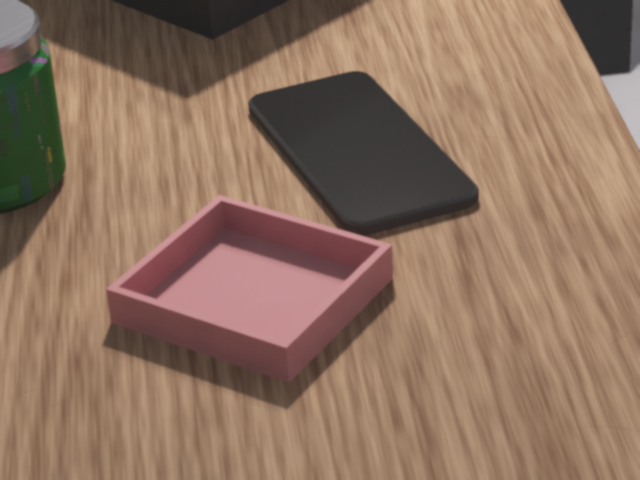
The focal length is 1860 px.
Input: How far into the scene is the point at (510,53), counting from the camera?
Output: 1132 mm
Input: Which of the tray @ (251,286) and the point at (547,91) is at the greater distance from the camera?
Output: the point at (547,91)
Input: I'd like the distance from the camera to the phone @ (362,153).
Output: 1024 mm
Input: From this vantage point, how far off is the point at (340,291)?
Output: 891 mm
Input: Looking at this photo, what's the depth of the point at (282,86)?
Output: 1111 mm
Input: What's the distance to the point at (537,429) from the camera position?
Output: 828 mm
Input: Please determine whether the point at (160,305) is closer to the camera than the point at (59,75). (yes/no)
Output: yes
